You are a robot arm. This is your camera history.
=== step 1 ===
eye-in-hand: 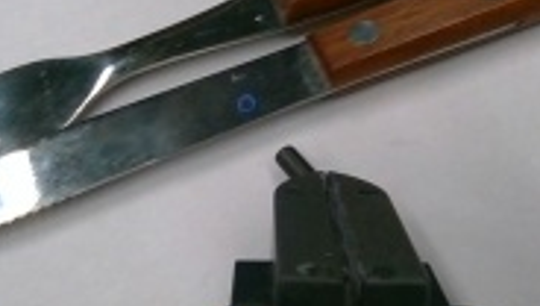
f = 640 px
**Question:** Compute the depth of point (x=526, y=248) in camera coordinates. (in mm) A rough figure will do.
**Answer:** 110 mm

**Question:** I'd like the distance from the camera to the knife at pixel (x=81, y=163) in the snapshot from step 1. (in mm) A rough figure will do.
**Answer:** 119 mm

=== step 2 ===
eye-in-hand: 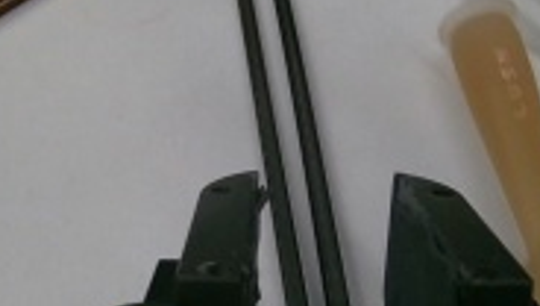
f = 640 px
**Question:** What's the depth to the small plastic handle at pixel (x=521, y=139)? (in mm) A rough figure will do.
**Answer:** 156 mm

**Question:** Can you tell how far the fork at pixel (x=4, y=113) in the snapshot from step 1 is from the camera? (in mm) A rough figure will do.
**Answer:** 129 mm

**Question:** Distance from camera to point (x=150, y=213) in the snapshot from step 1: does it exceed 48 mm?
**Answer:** Yes

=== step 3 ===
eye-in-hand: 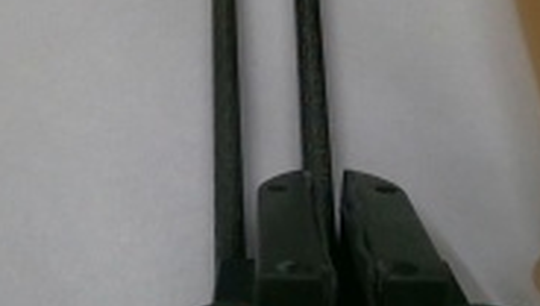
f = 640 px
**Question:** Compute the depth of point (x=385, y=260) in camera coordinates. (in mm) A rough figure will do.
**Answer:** 73 mm

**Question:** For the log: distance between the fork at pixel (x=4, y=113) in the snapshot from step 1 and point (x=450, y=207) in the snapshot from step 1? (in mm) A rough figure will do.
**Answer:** 89 mm

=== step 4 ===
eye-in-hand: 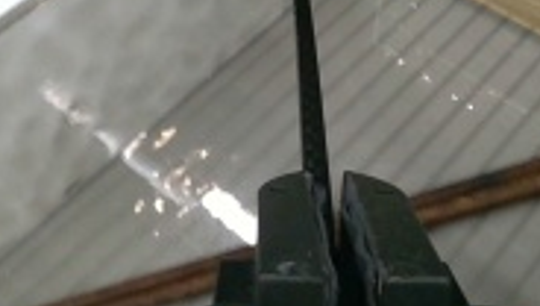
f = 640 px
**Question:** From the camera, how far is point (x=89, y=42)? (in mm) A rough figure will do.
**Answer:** 189 mm

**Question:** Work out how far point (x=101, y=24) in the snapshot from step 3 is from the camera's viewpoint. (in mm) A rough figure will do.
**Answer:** 131 mm

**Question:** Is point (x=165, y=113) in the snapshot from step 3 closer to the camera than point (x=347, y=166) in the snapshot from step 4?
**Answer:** Yes

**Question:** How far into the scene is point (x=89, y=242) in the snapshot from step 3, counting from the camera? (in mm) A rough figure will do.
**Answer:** 113 mm

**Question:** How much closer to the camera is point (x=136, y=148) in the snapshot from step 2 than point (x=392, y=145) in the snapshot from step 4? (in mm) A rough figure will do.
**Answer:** 46 mm

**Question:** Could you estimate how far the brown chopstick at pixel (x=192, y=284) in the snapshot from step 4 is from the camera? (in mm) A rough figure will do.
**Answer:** 191 mm

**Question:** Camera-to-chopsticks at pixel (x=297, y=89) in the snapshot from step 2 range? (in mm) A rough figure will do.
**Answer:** 178 mm

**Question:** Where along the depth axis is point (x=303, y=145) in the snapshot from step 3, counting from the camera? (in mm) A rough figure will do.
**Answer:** 113 mm

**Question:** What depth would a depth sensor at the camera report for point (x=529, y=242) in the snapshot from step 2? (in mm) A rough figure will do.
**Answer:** 147 mm

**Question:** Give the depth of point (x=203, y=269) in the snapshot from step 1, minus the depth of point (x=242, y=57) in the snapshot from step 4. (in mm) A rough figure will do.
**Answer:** -135 mm

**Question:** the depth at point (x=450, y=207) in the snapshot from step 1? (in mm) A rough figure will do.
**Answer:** 115 mm

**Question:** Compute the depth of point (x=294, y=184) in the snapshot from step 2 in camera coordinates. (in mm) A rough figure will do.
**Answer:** 166 mm

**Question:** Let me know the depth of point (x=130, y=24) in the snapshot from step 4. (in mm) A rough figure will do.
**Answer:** 198 mm

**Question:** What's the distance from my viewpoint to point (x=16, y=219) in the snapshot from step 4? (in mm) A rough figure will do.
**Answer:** 205 mm

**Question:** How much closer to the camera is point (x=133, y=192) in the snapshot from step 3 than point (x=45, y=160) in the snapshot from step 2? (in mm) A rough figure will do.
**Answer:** 60 mm

